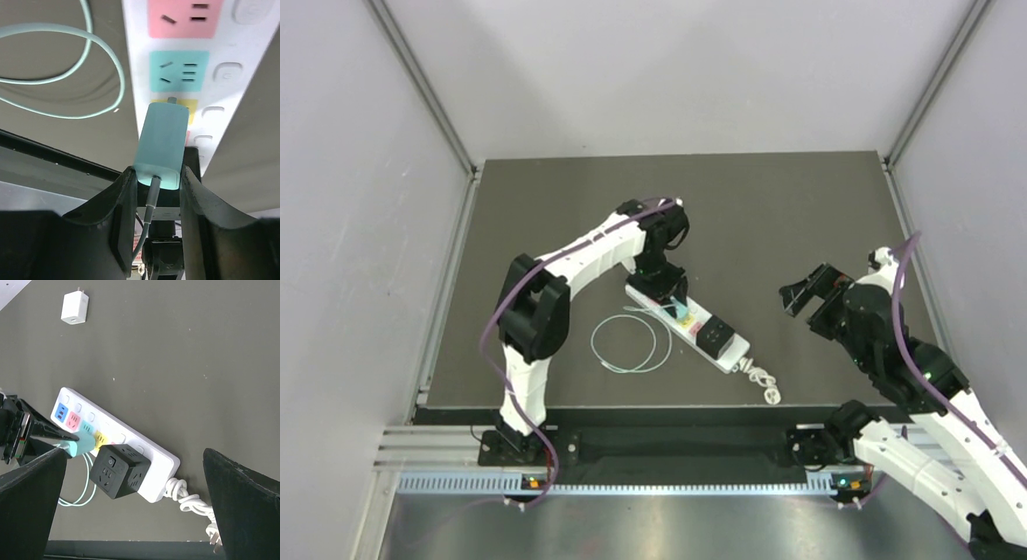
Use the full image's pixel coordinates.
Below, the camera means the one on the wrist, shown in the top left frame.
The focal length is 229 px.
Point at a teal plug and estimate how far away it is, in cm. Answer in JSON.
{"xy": [163, 137], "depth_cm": 12.7}
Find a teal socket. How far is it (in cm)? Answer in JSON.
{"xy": [179, 71], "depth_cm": 14.0}
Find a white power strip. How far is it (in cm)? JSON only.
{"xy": [140, 58], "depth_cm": 13.1}
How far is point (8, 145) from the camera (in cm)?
28.5
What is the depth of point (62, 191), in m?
0.423
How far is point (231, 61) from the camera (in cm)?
13.3
